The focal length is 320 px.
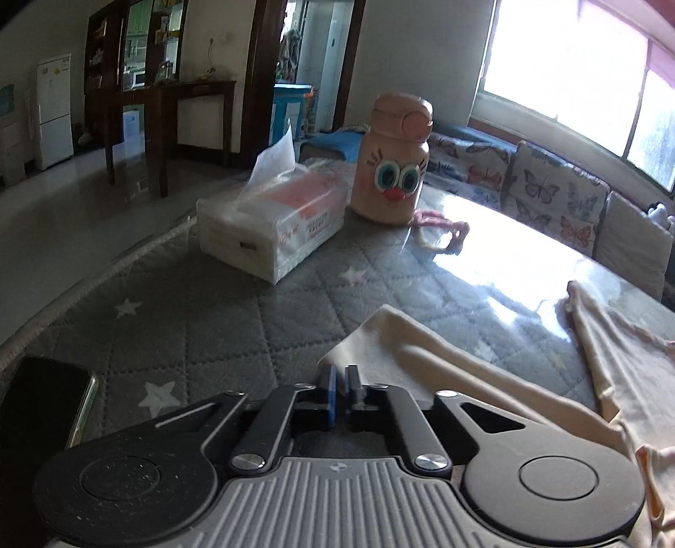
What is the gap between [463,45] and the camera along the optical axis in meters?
1.311

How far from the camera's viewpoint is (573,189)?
1.295 metres

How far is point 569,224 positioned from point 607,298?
1.380m

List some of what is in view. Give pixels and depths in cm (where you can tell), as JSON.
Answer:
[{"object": "phone", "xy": [47, 401]}, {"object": "tissue pack", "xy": [274, 224], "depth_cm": 21.6}]

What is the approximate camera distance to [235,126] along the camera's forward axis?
2.196 meters

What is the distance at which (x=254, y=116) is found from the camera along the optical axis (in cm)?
215.5

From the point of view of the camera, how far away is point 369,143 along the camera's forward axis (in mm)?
319

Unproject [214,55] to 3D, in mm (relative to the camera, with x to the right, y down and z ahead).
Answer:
(-1035, -1971, 1858)

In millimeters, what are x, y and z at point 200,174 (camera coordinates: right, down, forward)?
(-1146, -996, 2263)

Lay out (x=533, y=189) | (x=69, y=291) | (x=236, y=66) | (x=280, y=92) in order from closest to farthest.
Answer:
1. (x=69, y=291)
2. (x=533, y=189)
3. (x=236, y=66)
4. (x=280, y=92)

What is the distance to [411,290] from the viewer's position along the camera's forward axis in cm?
27.3

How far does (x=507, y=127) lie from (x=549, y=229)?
106.5 centimetres

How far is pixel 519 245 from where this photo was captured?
404 millimetres

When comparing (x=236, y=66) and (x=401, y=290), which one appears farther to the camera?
(x=236, y=66)

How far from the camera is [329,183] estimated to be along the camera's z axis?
0.287 metres

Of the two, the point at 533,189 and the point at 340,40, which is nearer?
the point at 533,189

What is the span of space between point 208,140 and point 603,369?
2.917m

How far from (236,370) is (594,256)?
1953 mm
